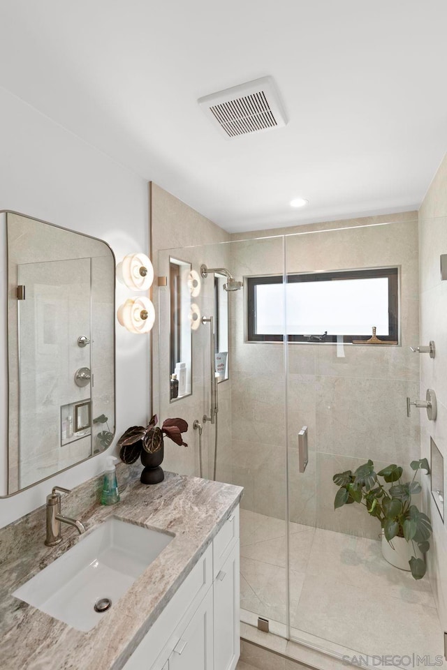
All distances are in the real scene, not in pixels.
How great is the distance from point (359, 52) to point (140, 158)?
42.3 inches

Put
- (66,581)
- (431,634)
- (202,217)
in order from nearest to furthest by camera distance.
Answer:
(66,581), (431,634), (202,217)

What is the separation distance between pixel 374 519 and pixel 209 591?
101cm

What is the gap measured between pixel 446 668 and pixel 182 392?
6.05ft

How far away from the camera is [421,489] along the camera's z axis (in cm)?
171

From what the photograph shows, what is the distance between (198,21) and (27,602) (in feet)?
5.90

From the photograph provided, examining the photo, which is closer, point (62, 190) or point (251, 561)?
point (62, 190)

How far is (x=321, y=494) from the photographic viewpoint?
1917mm

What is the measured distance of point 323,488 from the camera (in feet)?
6.29

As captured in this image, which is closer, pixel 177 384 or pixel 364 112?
pixel 364 112

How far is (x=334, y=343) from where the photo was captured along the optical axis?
6.05 ft

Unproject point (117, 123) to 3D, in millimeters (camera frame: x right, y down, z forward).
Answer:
(-452, -903, 1403)

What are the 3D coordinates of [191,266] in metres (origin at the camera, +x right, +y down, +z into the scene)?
(-0.20, -0.43, 2.04)

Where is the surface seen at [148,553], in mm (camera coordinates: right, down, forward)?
(-311, 905, 1360)

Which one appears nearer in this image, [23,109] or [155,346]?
[23,109]

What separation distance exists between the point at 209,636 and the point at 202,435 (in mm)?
947

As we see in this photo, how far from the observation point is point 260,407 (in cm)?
198

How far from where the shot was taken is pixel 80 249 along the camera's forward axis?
1.48m

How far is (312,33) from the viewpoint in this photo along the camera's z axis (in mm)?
966

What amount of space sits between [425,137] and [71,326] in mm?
1831

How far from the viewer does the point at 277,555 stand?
192cm

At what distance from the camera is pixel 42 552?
1.21m

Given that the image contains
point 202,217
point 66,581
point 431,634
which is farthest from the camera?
point 202,217
